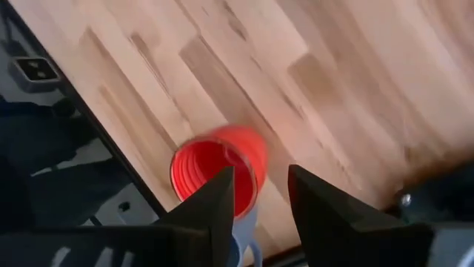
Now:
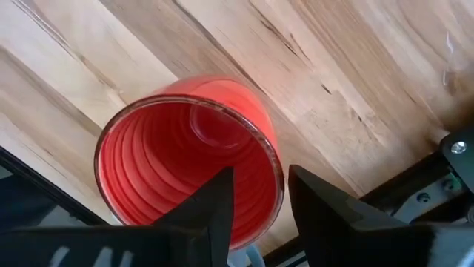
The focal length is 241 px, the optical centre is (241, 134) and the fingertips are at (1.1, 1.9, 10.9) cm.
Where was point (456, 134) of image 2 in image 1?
[407, 189]
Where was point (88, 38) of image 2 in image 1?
[180, 90]
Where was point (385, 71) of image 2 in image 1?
[361, 139]
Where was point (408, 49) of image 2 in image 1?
[377, 127]
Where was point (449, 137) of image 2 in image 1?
[402, 190]
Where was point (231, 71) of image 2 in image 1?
[259, 123]
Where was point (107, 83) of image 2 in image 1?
[185, 117]
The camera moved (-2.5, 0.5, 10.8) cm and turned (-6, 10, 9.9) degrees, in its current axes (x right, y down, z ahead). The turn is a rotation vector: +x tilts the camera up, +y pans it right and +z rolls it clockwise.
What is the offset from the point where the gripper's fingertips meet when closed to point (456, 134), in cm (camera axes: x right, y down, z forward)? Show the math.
Match in image 1: (407, 189)
Lens distortion: small
Without the rotation = (407, 189) rotated by (6, -10, -9.9) degrees = (354, 136)
Shift in x = 354 - 456 = -102 px
Pixels from centre = 354 - 241 = 113 px
Depth = (focal length * move right - pixels from centre * move ahead) / shift = (241 * (-2.5) - 113 * 10.8) / (-102) = (-602.5 - 1220.4) / (-102) = -1822.9 / (-102) = 17.9 cm
Right of the camera: about 16.2 cm
Down from the camera: about 0.0 cm
From the fingertips = (right, down, depth) - fingertips = (16.2, 0.0, 17.9) - (1.1, 1.9, 10.9) = (15.1, -1.9, 7.0) cm
Would closing now pinch that exact spot? no
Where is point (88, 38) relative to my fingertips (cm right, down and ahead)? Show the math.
Match in image 1: (180, 90)
Lens distortion: small
Without the rotation = (180, 90) rotated by (6, -10, -9.9) degrees = (121, 76)
Shift in y = 76 - 38 = 38 px
Pixels from centre = 76 - 134 = -58 px
Depth = (focal length * move down - pixels from centre * move ahead) / shift = (241 * 0.5 - (-58) * 10.8) / 38 = (120.5 - (-626.4)) / 38 = 746.9 / 38 = 19.7 cm
Right of the camera: about -12.7 cm
Down from the camera: about -7.8 cm
From the fingertips = (right, down, depth) - fingertips = (-12.7, -7.8, 19.7) - (1.1, 1.9, 10.9) = (-13.8, -9.7, 8.8) cm
Would closing now pinch that exact spot? no
